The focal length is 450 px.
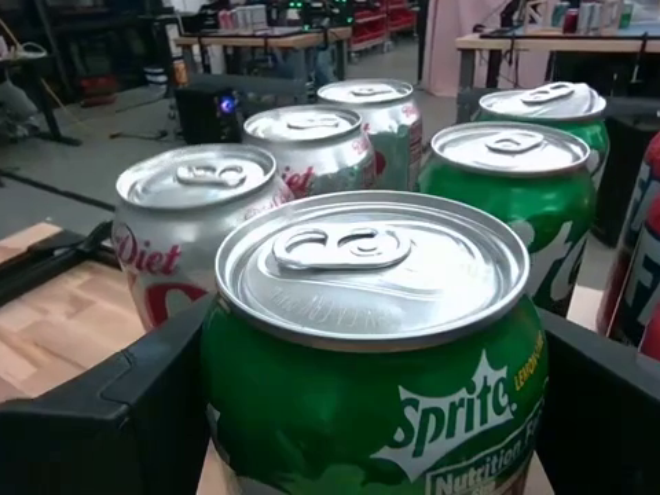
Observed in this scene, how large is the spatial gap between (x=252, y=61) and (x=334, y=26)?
2.416 ft

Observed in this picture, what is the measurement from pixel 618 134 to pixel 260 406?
2248 millimetres

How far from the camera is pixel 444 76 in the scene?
463.9 centimetres

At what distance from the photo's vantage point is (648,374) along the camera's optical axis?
0.067 m

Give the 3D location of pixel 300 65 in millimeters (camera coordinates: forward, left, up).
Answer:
(3114, 205, 1272)

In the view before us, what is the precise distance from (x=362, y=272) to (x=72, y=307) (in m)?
0.572

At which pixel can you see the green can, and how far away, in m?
(376, 359), 0.065 m

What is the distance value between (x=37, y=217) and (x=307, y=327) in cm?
315.8

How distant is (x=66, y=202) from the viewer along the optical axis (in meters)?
2.863

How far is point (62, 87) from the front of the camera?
4496mm

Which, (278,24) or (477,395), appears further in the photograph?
(278,24)

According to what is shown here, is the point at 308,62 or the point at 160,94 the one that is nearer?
the point at 308,62

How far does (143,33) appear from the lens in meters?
4.919

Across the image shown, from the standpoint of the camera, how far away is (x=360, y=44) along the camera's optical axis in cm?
574.5

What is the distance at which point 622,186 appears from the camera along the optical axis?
6.295 feet

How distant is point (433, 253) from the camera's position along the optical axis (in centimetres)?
8.2

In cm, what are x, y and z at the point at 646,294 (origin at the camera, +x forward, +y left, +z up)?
(14.8, -10.6, -1.6)

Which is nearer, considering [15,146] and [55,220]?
[55,220]
